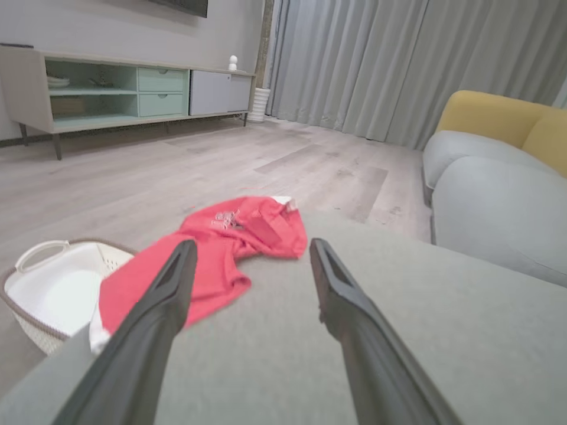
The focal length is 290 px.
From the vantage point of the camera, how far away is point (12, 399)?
0.167 m

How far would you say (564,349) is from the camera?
276 millimetres

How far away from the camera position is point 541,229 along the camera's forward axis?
0.665 meters

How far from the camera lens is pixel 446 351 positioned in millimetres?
251

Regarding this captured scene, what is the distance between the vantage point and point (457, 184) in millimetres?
1194

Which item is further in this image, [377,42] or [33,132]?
[377,42]

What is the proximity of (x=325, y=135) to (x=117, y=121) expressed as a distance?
2.234 metres

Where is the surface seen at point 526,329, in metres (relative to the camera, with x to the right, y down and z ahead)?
(0.238, 0.115, 0.295)

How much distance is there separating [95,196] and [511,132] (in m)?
2.888

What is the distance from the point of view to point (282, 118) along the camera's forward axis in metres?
3.928

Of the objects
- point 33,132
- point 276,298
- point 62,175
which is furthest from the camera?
point 33,132

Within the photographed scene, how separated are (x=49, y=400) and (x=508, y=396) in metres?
0.331

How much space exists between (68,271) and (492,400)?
743mm

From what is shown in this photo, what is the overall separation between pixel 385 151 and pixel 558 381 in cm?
300.8

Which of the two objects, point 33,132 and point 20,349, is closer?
point 20,349

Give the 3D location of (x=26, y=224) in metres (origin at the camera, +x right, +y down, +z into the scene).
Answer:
(-0.883, 0.037, 0.888)

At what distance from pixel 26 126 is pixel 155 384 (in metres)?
2.069

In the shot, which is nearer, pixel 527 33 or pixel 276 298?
pixel 276 298

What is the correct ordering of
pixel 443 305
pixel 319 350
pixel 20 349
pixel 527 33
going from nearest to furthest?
1. pixel 319 350
2. pixel 443 305
3. pixel 20 349
4. pixel 527 33

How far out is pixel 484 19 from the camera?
2.925 meters

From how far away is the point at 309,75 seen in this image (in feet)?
11.977

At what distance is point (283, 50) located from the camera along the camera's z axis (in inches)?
143.04

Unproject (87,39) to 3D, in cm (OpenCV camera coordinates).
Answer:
(-117.8, -105.1, 163.5)
